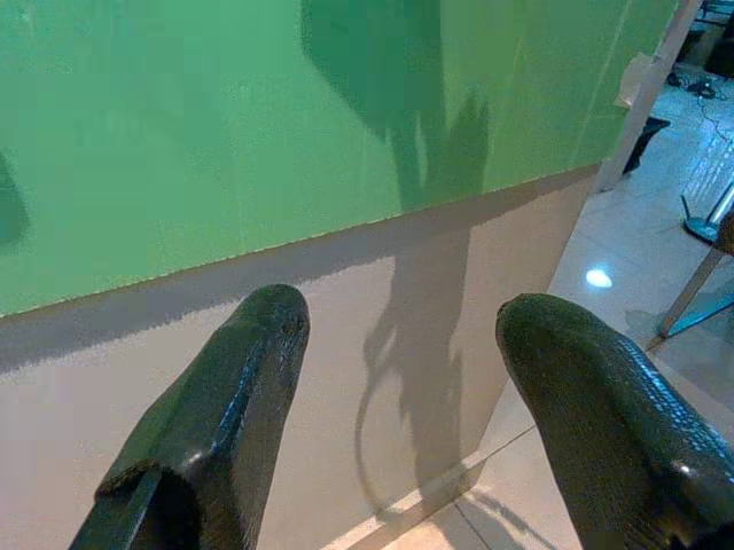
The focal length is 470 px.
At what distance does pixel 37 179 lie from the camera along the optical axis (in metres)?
0.196

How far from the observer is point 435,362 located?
1.712ft

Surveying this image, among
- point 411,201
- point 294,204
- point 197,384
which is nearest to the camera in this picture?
point 197,384

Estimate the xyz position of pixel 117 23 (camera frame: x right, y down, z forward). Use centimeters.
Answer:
(-10.0, -10.0, 18.5)

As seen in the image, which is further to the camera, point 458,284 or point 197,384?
point 458,284

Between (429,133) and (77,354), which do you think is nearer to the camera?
(77,354)

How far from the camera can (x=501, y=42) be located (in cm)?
30.2

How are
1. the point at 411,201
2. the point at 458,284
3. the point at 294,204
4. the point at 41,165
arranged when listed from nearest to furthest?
the point at 41,165 → the point at 294,204 → the point at 411,201 → the point at 458,284

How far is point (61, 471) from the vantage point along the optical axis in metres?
0.300

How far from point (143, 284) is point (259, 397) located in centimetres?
21.2

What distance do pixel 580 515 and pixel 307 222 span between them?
0.779 ft

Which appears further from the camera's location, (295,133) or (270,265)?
(270,265)

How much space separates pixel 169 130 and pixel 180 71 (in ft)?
0.086

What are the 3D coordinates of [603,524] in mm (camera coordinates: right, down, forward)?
(34, 36, 68)

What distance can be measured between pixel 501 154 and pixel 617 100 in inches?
5.80

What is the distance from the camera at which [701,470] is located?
5.7cm

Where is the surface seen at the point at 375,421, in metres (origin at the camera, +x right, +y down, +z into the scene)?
(0.005, 0.161, 0.518)

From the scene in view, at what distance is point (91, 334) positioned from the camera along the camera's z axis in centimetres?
25.5

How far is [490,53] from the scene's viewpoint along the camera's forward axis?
0.985 ft

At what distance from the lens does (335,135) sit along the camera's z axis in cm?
27.0

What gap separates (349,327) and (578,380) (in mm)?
326

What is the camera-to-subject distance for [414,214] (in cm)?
36.2

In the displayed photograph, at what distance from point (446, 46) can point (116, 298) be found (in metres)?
0.236
